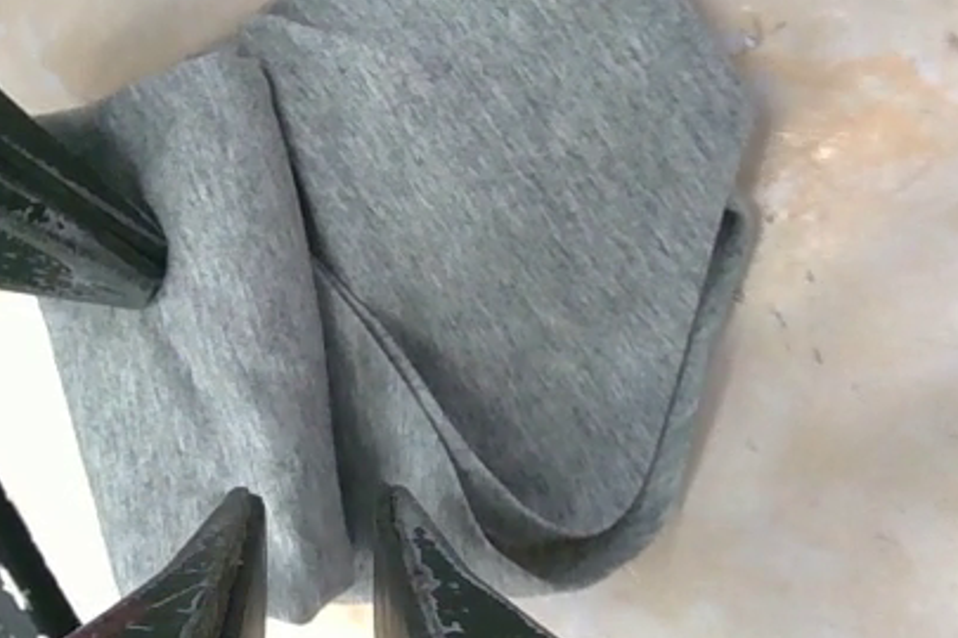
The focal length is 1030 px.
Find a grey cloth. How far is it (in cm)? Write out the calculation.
Position in the image: (434, 164)
Opposite edges: (98, 498), (734, 81)
Apparent size = √((734 − 98)² + (498 − 81)²) = 761 px
Actual size ≈ 12.4 cm
Depth = focal length × actual size / apparent size = 1030 × 12.4 / 761 = 16.8 cm
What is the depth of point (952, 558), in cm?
14.1
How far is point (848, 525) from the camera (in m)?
0.147
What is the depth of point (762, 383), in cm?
15.0
